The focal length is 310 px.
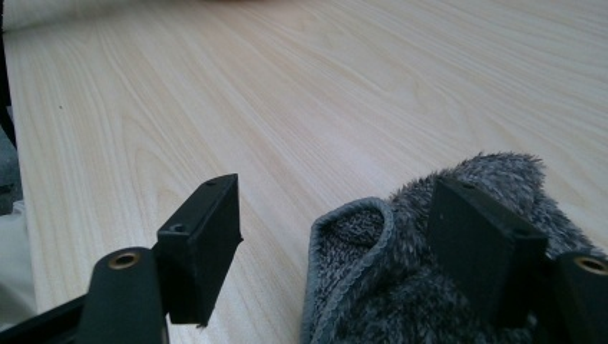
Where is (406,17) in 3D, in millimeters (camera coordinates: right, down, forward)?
(94, -140, 282)

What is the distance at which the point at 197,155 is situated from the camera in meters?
0.193

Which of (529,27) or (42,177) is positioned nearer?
(42,177)

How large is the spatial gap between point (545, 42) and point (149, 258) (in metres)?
0.307

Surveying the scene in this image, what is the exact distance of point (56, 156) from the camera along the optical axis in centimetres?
20.2

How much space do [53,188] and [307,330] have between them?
0.172 m

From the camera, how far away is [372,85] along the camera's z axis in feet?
0.735

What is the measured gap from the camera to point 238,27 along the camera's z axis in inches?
11.62

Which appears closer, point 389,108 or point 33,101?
point 389,108

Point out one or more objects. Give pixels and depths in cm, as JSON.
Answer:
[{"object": "cloth", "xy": [430, 273], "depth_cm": 12.1}]

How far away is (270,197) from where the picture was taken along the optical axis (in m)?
0.169

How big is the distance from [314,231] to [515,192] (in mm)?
84

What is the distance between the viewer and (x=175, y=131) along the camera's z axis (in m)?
0.209

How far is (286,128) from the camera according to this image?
7.97 inches

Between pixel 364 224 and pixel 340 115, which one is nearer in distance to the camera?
pixel 364 224

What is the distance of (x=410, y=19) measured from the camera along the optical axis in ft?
0.919

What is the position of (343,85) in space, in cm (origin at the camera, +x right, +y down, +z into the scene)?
(2.9, -6.3, 22.7)

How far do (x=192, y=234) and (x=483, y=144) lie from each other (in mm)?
175
